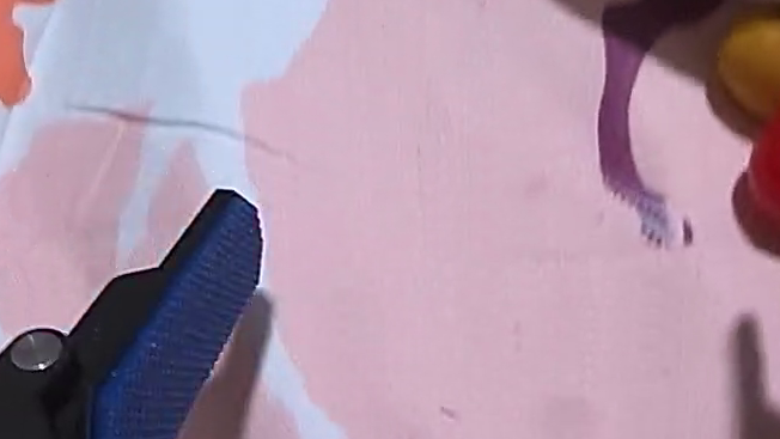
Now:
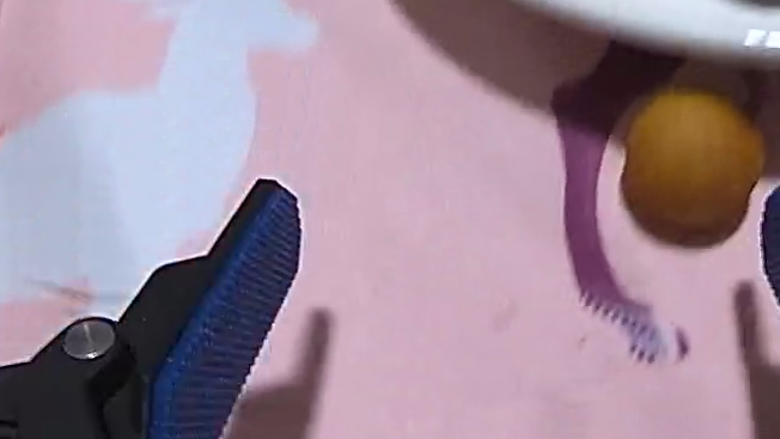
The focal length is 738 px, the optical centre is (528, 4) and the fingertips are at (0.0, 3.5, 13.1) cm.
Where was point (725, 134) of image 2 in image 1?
[754, 53]
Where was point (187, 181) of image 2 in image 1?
[257, 38]
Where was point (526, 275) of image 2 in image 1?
[559, 156]
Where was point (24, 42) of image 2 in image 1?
out of view
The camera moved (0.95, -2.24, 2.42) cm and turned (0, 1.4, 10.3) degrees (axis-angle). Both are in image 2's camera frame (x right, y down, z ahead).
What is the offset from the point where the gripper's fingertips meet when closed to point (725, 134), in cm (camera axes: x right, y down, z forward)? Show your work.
Match in image 1: (754, 53)
Lens distortion: small
With the camera's turn undone = (754, 53) rotated by (0, -1.4, -10.3) degrees = (740, 13)
Parallax in y = 13 - 134 = -121 px
Pixels from centre = 13 - 4 = 9 px
Depth = (focal length * move down - pixels from centre * move ahead) / parallax = (738 * (-2.24) - 9 * 2.42) / (-121) = (-1653.12 - 21.78) / (-121) = -1674.9 / (-121) = 13.8 cm
Right of the camera = (x - centre x) * depth / focal length = (725 - 528) * 13.8 / 738 = 3.7 cm
Down from the camera = (y - centre y) * depth / focal length = (134 - 4) * 13.8 / 738 = 2.4 cm
From the fingertips = (right, down, depth) - fingertips = (3.7, 2.4, 13.8) - (0.0, 3.5, 13.1) = (3.7, -1.1, 0.7) cm
Between the fingers? maybe
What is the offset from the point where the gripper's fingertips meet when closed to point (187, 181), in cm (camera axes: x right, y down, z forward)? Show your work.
Match in image 1: (257, 38)
Lens distortion: too large to triangulate
Depth by eye ≈ 16.5 cm
Right of the camera ≈ -8.5 cm
Down from the camera ≈ 4.4 cm
From the fingertips = (right, down, depth) - fingertips = (-8.5, 4.4, 16.5) - (0.0, 3.5, 13.1) = (-8.5, 0.9, 3.4) cm
Between the fingers? no
